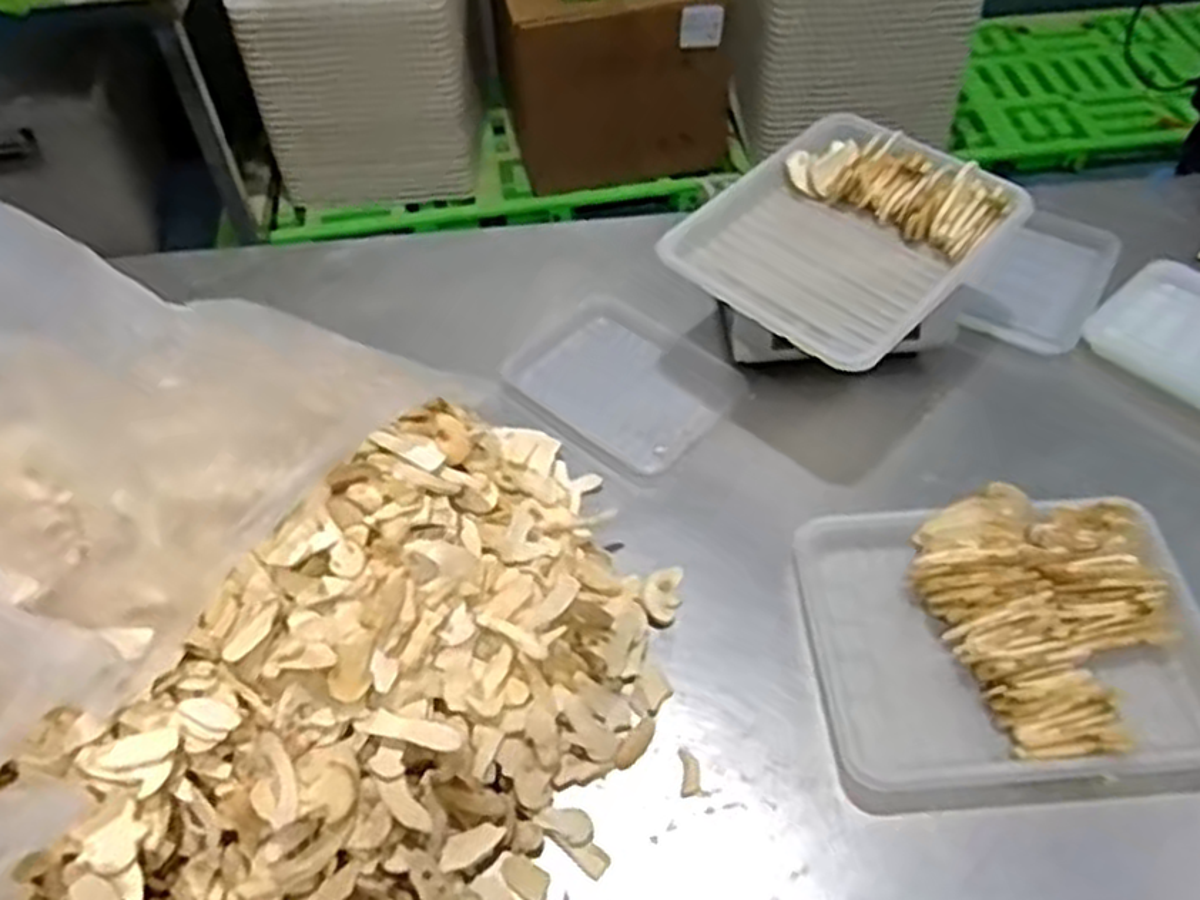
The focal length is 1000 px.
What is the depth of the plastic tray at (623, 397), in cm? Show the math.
Opposite edges: (550, 328), (704, 436)
True span ≈ 16.4 cm
Span in the image = √((704 - 550)² + (436 - 328)²) = 188 px
Distance from the camera = focal length · true span / span in the image = 1000 · 16.4 / 188 = 87.2 cm
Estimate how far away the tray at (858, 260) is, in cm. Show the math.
Opposite edges: (656, 251), (1031, 201)
True span ≈ 31.1 cm
Span in the image = √((1031 - 656)² + (251 - 201)²) = 378 px
Distance from the camera = focal length · true span / span in the image = 1000 · 31.1 / 378 = 82.3 cm
